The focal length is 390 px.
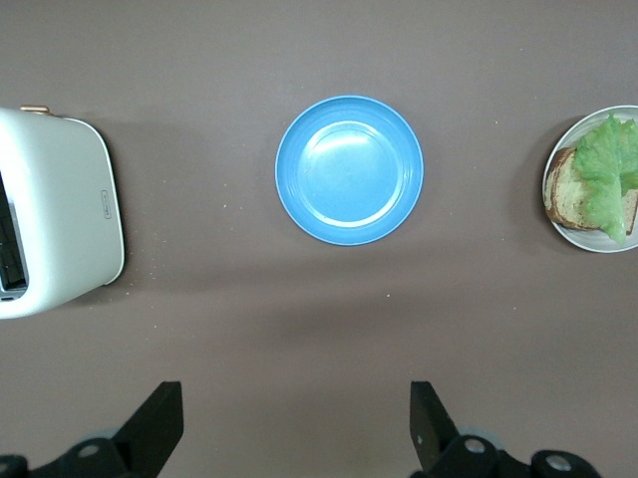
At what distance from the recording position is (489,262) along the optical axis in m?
0.563

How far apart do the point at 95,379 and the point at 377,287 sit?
46.1 cm

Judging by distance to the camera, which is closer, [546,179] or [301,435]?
[546,179]

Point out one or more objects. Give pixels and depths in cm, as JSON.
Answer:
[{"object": "plate", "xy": [588, 244], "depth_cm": 54.2}]

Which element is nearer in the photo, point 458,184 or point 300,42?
point 300,42

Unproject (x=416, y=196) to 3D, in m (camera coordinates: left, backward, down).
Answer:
(-0.128, -0.524, -0.063)

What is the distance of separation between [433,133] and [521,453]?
527 mm

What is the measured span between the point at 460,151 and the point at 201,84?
1.199 feet

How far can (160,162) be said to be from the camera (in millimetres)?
538

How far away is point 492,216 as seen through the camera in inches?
21.70

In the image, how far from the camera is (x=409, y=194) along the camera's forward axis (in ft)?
1.735

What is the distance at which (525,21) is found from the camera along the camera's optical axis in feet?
1.658

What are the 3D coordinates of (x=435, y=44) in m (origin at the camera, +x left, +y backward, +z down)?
(-0.150, -0.510, -0.265)

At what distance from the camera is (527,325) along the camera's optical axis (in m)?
0.580

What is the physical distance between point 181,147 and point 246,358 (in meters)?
0.323

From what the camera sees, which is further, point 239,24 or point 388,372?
point 388,372

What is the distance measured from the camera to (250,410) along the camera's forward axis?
1.990 ft

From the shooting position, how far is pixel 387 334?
58.3cm
